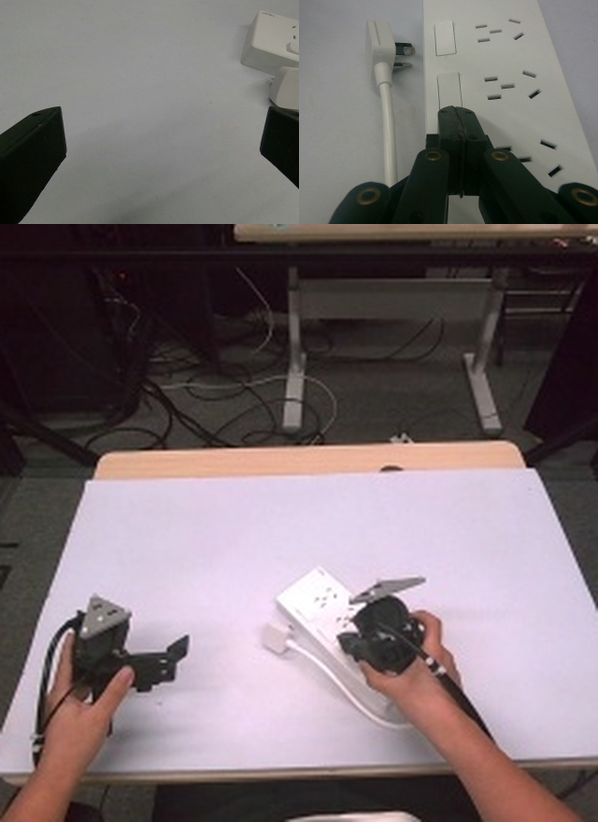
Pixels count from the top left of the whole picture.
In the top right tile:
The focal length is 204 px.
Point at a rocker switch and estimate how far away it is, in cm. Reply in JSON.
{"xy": [449, 89], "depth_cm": 12.7}
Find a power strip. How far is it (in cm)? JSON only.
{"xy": [501, 56], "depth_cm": 13.1}
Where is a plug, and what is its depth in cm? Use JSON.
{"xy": [379, 39], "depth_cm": 13.7}
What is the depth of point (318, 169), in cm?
14.6
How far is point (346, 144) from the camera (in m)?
0.15
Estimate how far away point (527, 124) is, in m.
0.11
